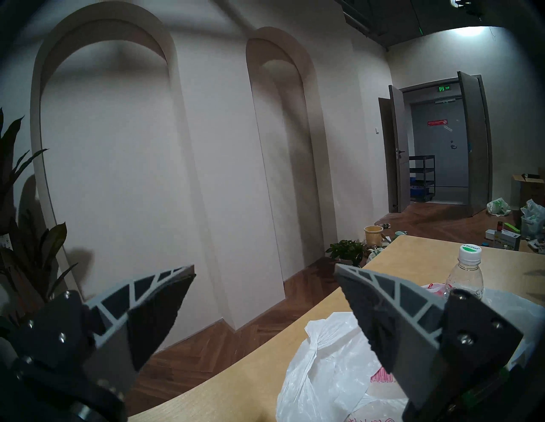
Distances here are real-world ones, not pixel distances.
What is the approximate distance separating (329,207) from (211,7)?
1962 millimetres

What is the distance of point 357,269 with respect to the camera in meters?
0.094

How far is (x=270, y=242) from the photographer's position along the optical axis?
158.7 cm

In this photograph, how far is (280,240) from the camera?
1907 mm

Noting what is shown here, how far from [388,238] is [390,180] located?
156.3cm

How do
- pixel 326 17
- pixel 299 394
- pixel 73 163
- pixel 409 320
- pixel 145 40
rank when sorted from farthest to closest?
pixel 326 17 > pixel 145 40 > pixel 73 163 > pixel 299 394 > pixel 409 320

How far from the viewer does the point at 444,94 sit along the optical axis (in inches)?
133.41

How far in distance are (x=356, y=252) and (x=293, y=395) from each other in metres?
1.835

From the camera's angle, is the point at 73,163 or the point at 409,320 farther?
the point at 73,163

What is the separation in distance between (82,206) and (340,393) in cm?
137.8

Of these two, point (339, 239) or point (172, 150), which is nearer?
point (172, 150)

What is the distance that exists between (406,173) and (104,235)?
173.15 inches

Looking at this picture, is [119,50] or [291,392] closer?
[291,392]

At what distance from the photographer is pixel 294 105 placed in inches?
77.75

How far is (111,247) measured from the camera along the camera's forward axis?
1096 mm

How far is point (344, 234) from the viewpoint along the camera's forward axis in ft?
7.279

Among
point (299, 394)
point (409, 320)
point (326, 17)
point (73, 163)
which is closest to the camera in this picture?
point (409, 320)

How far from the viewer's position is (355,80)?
2.310 meters

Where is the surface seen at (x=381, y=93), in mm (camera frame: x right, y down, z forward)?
(2016, -2066, 3372)

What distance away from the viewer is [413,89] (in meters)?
3.783

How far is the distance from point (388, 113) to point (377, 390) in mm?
4324

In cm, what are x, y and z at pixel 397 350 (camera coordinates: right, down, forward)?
(4.4, 4.8, 6.1)

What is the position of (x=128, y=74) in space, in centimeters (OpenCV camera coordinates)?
(-85.5, -82.7, 108.3)
